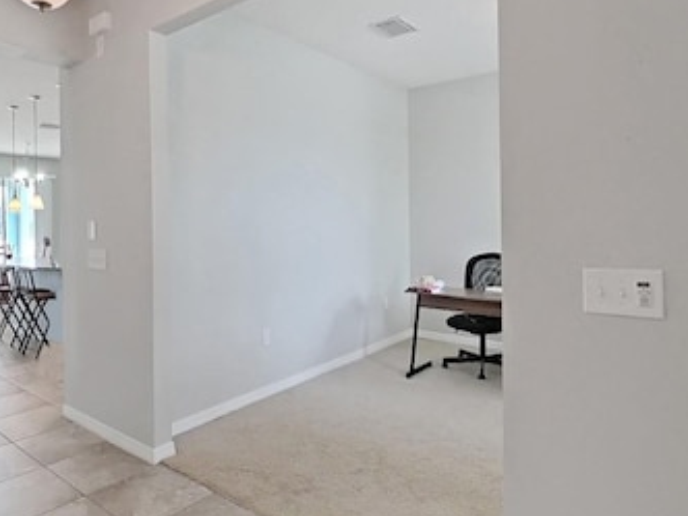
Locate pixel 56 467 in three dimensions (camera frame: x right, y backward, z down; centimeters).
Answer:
(-152, -245, 109)

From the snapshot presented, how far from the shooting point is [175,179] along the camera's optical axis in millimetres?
2838

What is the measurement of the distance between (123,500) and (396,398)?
2023 mm

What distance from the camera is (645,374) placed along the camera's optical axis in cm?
143

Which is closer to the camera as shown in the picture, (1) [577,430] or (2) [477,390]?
(1) [577,430]

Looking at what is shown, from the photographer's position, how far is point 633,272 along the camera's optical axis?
1.41m

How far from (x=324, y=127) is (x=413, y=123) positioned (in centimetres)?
169

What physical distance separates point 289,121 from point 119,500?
8.94 ft

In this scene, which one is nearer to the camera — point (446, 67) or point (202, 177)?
point (202, 177)

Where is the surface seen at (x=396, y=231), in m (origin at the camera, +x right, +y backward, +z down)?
(0.48, -5.35, -0.31)

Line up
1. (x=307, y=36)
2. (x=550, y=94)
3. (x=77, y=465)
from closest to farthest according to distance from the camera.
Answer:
(x=550, y=94)
(x=77, y=465)
(x=307, y=36)

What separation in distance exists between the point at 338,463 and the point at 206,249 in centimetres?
145

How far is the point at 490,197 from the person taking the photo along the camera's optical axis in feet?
17.3

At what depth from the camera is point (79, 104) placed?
2807mm

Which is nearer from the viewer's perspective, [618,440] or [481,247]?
[618,440]

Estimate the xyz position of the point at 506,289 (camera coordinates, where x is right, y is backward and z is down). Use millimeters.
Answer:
(449, -1571, 80)

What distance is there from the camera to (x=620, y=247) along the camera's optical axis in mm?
1420

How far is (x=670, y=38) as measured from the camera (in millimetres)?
1326

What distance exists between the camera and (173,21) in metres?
2.33

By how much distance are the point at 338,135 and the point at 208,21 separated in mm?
1621

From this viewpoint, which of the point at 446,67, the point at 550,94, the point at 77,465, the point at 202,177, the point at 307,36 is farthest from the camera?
the point at 446,67

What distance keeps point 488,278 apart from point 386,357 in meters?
1.12

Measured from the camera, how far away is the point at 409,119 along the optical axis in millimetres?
5549
